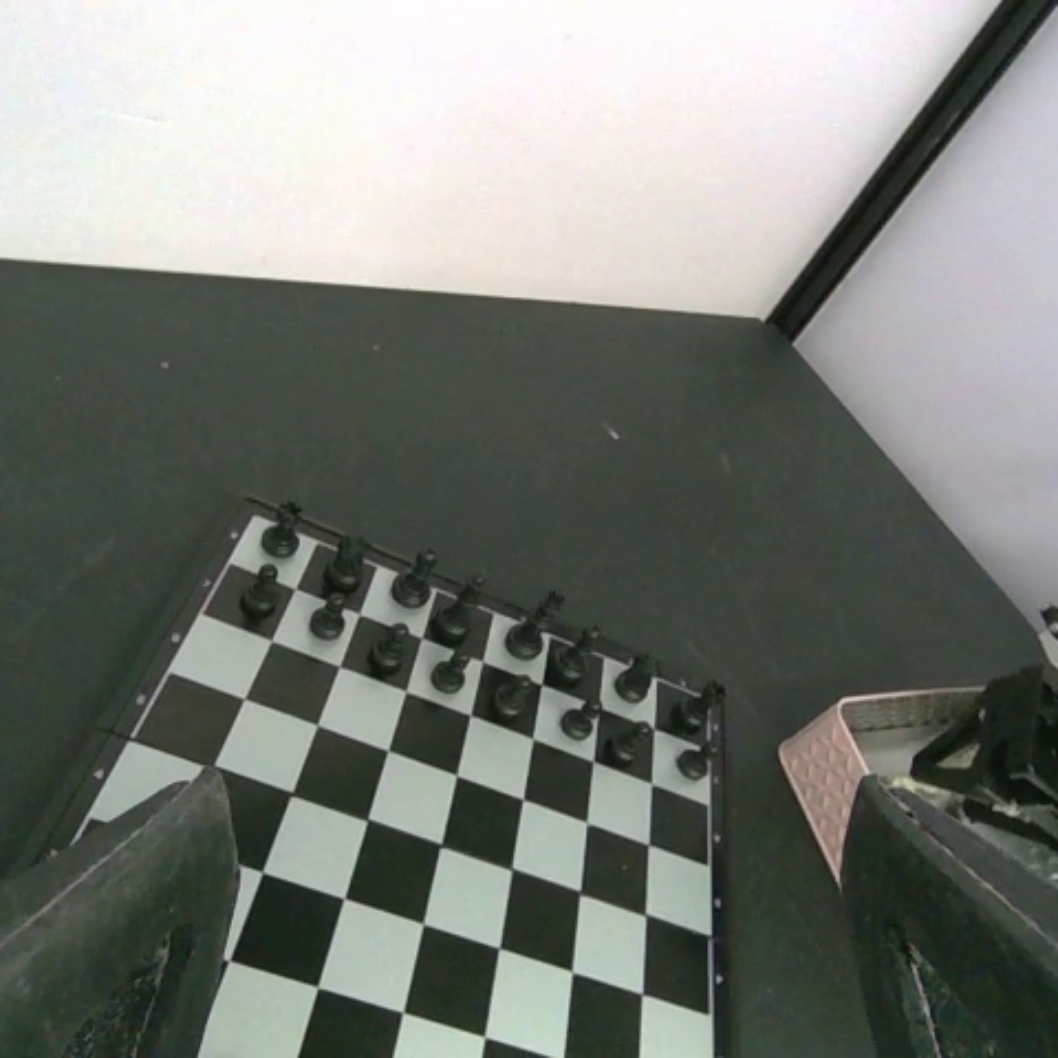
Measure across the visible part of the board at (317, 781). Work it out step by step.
Actual span ~ 28.3 cm
Endpoints: (87, 781), (721, 781)
Span in pixels = 721 - 87 = 634 px
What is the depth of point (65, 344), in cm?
45.8
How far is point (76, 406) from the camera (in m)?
0.433
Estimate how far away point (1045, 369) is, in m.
0.722
